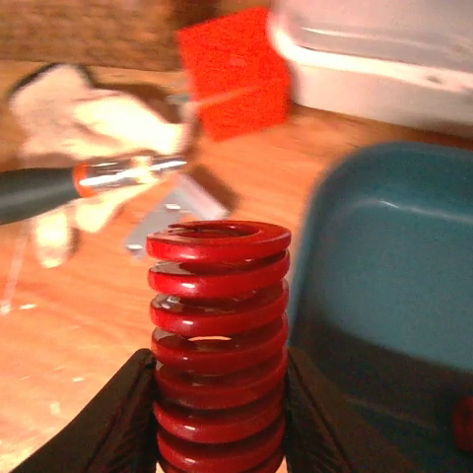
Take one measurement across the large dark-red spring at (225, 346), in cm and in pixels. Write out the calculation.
Real span ≈ 2.9 cm
Endpoints: (152, 346), (285, 346)
Apparent span = 285 - 152 = 133 px
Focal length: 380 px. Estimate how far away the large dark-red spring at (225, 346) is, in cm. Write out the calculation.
Distance = focal length * real span / apparent span = 380 * 2.9 / 133 = 8.3 cm
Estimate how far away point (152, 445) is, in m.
0.082
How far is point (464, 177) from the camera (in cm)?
21.2
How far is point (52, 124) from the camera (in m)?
0.306
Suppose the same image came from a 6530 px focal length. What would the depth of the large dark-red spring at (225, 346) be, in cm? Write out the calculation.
Distance = focal length * real span / apparent span = 6530 * 2.9 / 133 = 142.4 cm
